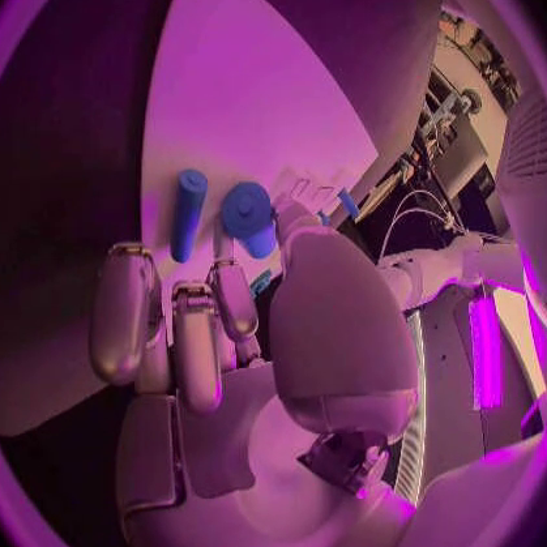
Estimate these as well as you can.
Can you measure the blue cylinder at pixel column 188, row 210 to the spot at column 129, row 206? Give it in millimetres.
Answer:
32 mm.
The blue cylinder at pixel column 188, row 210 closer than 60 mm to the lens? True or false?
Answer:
False.
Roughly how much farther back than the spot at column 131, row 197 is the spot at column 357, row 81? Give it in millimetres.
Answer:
33 mm.
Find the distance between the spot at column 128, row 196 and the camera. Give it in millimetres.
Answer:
63 mm.
